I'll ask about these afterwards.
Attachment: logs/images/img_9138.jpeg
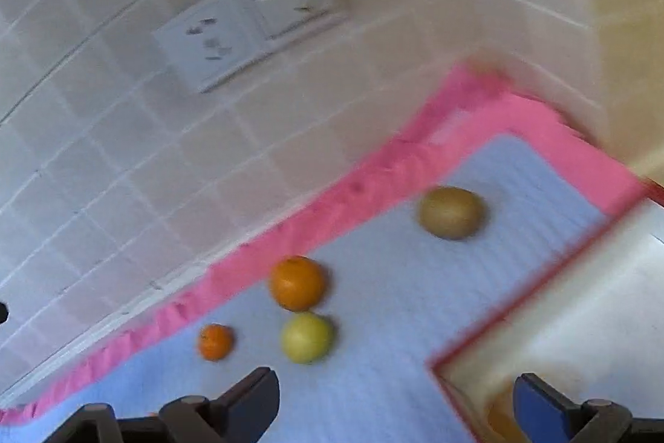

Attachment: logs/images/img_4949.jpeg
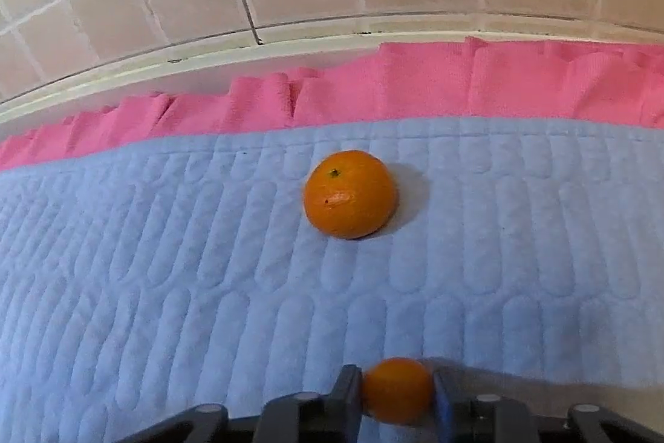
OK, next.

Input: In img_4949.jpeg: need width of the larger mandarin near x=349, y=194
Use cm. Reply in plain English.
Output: It's about 4.2 centimeters across.
